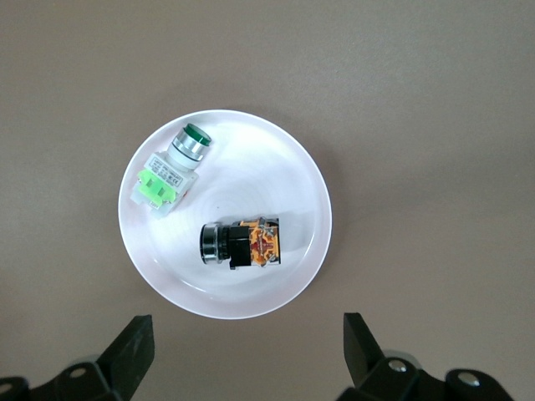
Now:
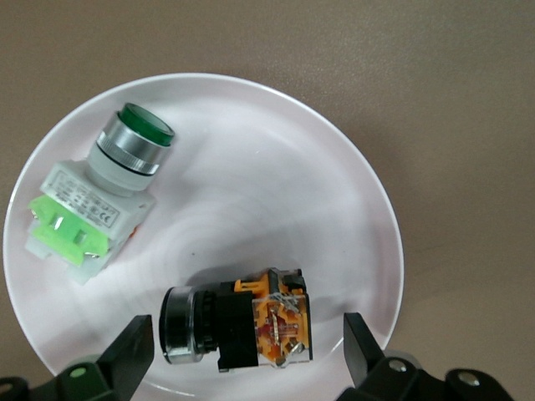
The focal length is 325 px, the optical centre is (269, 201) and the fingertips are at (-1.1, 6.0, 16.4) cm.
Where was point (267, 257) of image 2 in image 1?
[260, 210]
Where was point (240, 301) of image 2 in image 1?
[242, 229]
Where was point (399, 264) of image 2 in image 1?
[329, 212]
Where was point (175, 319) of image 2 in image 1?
[208, 239]
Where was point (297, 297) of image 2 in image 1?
[272, 228]
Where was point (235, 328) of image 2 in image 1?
[239, 243]
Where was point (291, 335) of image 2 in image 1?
[269, 249]
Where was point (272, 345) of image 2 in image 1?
[259, 254]
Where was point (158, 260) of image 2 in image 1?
[198, 210]
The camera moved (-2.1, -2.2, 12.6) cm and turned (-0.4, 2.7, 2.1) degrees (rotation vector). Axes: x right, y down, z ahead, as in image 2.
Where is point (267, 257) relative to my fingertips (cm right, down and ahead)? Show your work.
Same point in image 1: (260, 210)
Lens distortion: small
Without the rotation = (260, 210) rotated by (0.4, -2.7, -2.1) degrees = (245, 208)
Disparity in y = 208 - 257 = -49 px
Pixels from centre = 208 - 201 = 7 px
Depth = (focal length * move down - pixels from centre * move ahead) / disparity = (325 * (-2.2) - 7 * 12.6) / (-49) = (-715 - 88.2) / (-49) = -803.2 / (-49) = 16.4 cm
Right of the camera = (x - centre x) * depth / focal length = (267 - 269) * 16.4 / 325 = -0.1 cm
Down from the camera = (y - centre y) * depth / focal length = (257 - 201) * 16.4 / 325 = 2.8 cm
Offset = (right, down, depth) - fingertips = (-0.1, 2.8, 16.4) - (-1.1, 6.0, 16.4) = (1.0, -3.2, 0.0) cm
Between the fingers? no
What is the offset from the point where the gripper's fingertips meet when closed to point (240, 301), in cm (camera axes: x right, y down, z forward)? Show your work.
Same point in image 1: (242, 229)
Lens distortion: small
Without the rotation = (242, 229) rotated by (0.4, -2.7, -2.1) degrees = (228, 228)
Disparity in y = 228 - 301 = -73 px
Pixels from centre = 228 - 201 = 27 px
Depth = (focal length * move down - pixels from centre * move ahead) / disparity = (325 * (-2.2) - 27 * 12.6) / (-73) = (-715 - 340.2) / (-73) = -1055.2 / (-73) = 14.5 cm
Right of the camera = (x - centre x) * depth / focal length = (240 - 269) * 14.5 / 325 = -1.3 cm
Down from the camera = (y - centre y) * depth / focal length = (301 - 201) * 14.5 / 325 = 4.5 cm
Offset = (right, down, depth) - fingertips = (-1.3, 4.5, 14.5) - (-1.1, 6.0, 16.4) = (-0.2, -1.5, -1.9) cm
Between the fingers? maybe
